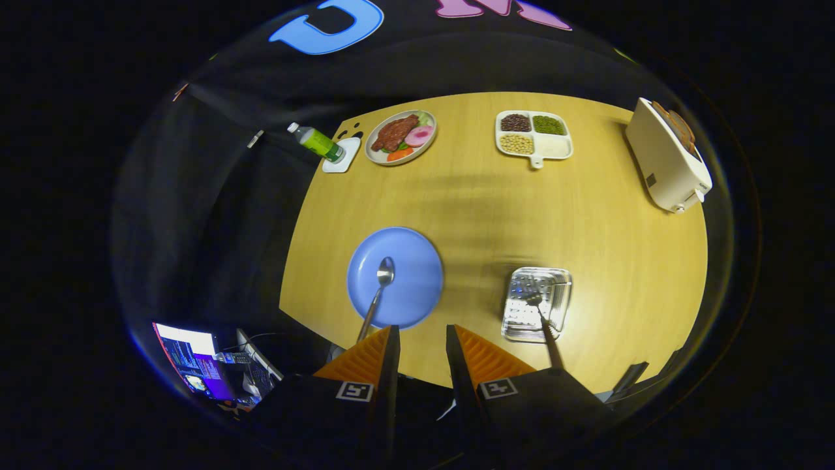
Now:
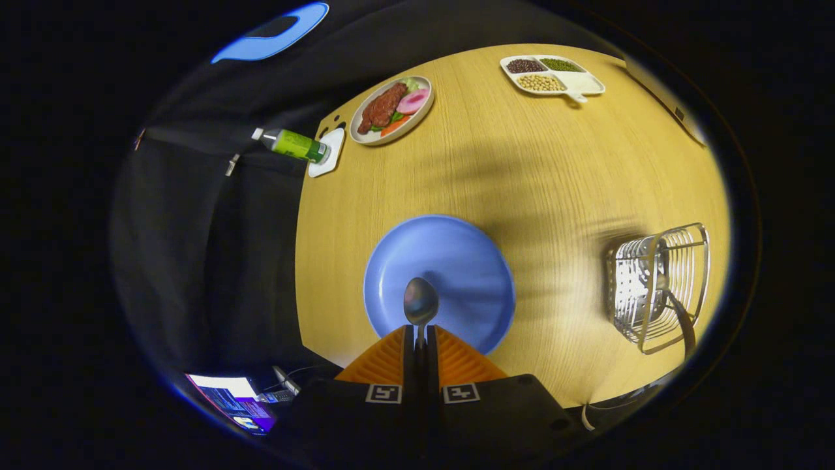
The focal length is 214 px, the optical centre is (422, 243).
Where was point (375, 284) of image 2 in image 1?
[356, 269]
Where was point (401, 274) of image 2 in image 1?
[374, 262]
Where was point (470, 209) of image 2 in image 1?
[431, 230]
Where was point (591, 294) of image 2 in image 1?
[492, 301]
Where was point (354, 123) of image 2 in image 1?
[370, 139]
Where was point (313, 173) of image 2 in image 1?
[326, 169]
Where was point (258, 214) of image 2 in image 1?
[264, 189]
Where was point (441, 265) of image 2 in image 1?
[402, 261]
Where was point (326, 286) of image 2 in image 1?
[315, 262]
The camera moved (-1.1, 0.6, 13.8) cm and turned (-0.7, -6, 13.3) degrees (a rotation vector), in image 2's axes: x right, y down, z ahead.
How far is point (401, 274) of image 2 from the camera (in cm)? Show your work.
In image 1: (374, 262)
Lens distortion: small
Corrected for the turn = (374, 262) rotated by (0.7, 6, -13.3) degrees = (402, 267)
Shift in y = 267 − 274 = -7 px, too small to triangulate
Depth ≈ 28.8 cm
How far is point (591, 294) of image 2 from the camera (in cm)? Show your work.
In image 1: (492, 301)
Lens distortion: too large to triangulate
Depth ≈ 16.7 cm
